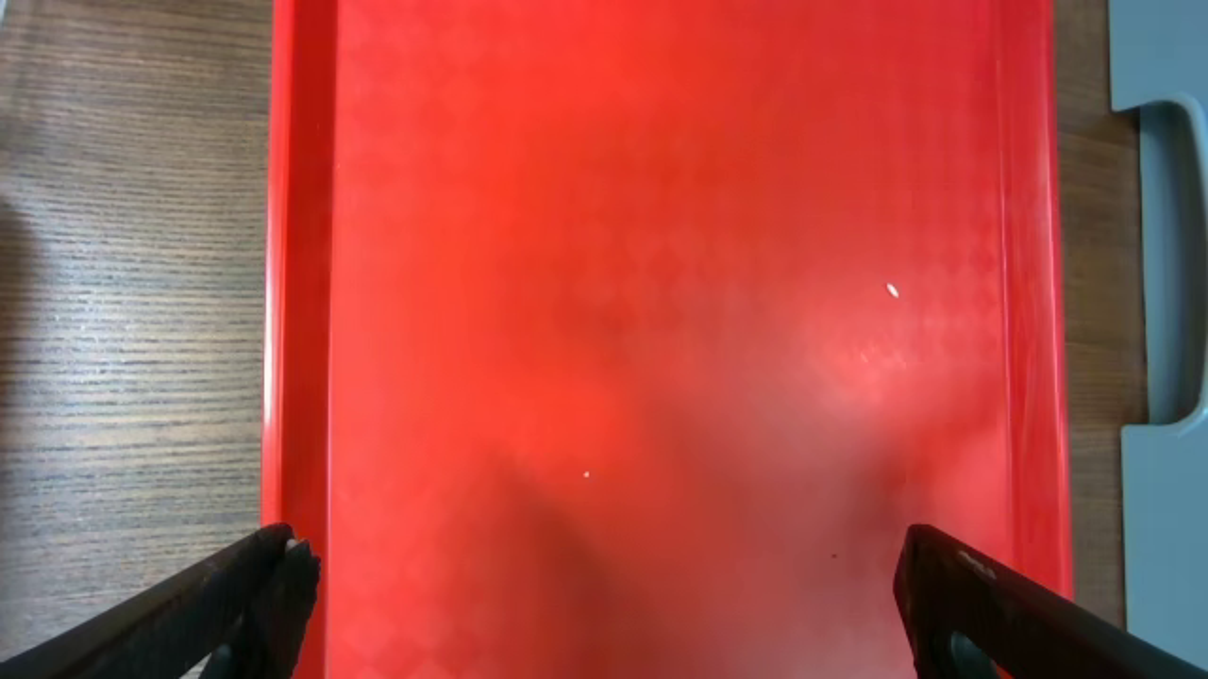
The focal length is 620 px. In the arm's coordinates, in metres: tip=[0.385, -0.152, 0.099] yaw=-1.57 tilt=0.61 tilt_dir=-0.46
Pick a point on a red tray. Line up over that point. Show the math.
Red tray: at (665, 357)
Where the gripper would land: (503, 472)
Offset right in the image ≈ 0.055 m
Offset up in the image ≈ 0.039 m
Image right, in the arm's axes = (cos(yaw), sin(yaw)) = (cos(-1.57), sin(-1.57)) = (0.001, -1.000)
Image up, in the arm's axes = (-sin(yaw), cos(yaw)) = (1.000, 0.001)
Move = offset right × image right + offset up × image up = 0.055 × (0.001, -1.000) + 0.039 × (1.000, 0.001) = (0.039, -0.055) m
Goal = tip + move = (0.385, -0.152) + (0.039, -0.055) = (0.424, -0.207) m
Length of the move = √(0.039² + (-0.055)²) = 0.067 m
Lined up before moving (within 0.02 m)? 0.067 ≥ 0.02, so no
